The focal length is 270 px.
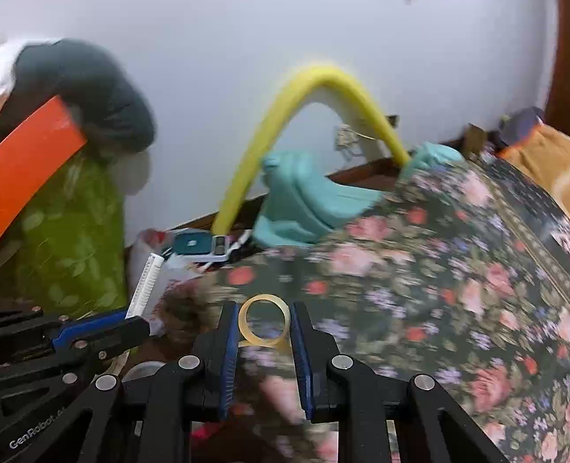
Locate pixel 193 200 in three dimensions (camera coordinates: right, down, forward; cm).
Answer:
(-31.6, -11.1, 90.9)

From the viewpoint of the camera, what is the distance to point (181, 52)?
1.861 ft

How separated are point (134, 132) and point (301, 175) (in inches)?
17.12

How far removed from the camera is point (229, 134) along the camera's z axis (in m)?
0.803

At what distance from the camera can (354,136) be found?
998 mm

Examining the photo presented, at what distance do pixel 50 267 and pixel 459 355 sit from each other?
1.852 ft

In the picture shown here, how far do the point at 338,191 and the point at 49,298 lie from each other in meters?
0.762

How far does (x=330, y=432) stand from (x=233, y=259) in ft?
2.468

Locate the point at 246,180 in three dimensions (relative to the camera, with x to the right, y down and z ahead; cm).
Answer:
(-12.5, -17.0, 88.6)

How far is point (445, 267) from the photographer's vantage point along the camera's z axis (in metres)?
0.287

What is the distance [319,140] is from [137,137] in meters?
0.631

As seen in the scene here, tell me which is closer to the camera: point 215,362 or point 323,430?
point 215,362

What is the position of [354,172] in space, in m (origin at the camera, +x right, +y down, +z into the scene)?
(0.301, -0.255, 1.126)

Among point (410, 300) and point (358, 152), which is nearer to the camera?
point (410, 300)

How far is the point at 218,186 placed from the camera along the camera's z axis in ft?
3.004

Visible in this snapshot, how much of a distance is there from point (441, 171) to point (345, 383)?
0.401m

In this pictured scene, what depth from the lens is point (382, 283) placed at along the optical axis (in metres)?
0.279

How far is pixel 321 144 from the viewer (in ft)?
3.182

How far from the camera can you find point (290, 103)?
75.8 centimetres

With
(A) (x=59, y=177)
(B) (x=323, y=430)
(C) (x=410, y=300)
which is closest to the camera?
(B) (x=323, y=430)

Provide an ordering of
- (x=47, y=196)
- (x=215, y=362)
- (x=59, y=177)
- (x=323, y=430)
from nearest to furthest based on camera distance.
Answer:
(x=215, y=362) → (x=323, y=430) → (x=47, y=196) → (x=59, y=177)

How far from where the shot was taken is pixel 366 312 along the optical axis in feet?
0.875

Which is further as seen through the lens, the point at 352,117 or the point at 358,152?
the point at 358,152
